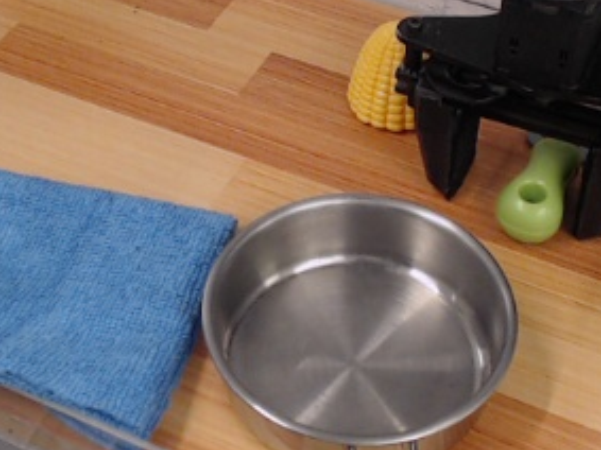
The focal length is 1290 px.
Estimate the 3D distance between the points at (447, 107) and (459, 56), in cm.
2.0
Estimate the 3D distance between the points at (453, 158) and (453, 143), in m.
0.009
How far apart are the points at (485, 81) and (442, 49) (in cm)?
2.4
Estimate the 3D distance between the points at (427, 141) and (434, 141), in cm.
0.3
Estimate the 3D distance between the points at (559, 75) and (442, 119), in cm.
4.9
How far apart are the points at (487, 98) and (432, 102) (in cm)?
1.9
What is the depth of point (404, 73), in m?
0.455
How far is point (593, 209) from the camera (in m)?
0.450
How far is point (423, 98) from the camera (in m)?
0.445
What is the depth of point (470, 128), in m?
0.476
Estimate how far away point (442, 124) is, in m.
0.450
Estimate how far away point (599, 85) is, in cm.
42.1
